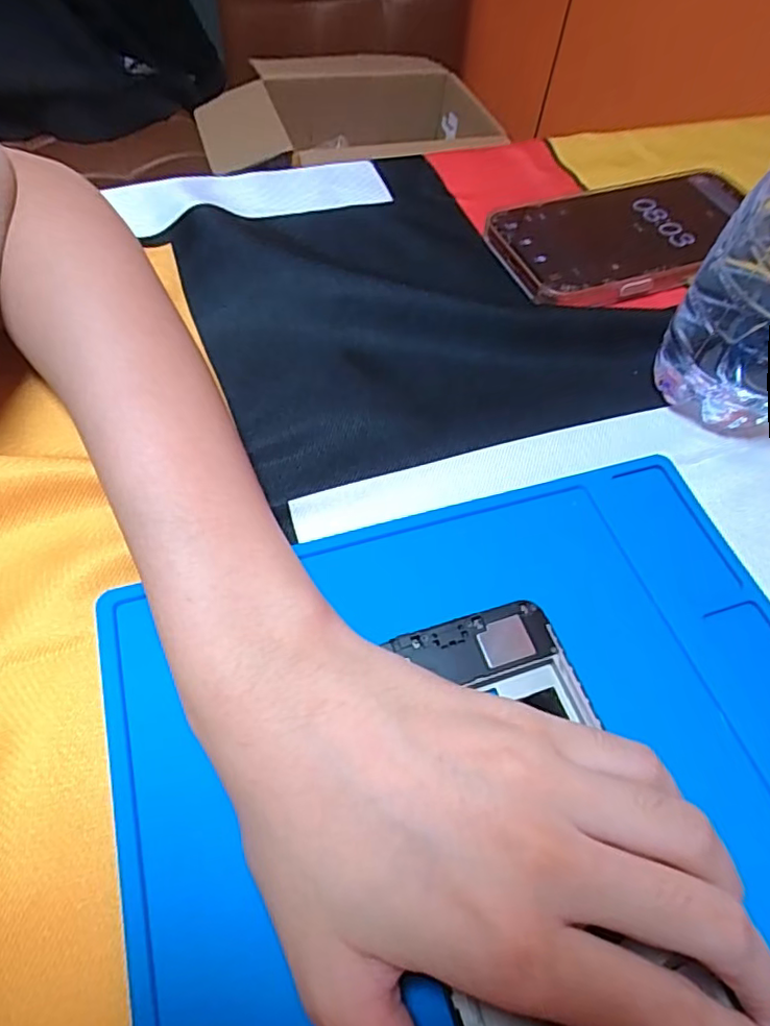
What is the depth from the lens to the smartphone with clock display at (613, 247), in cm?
34.0
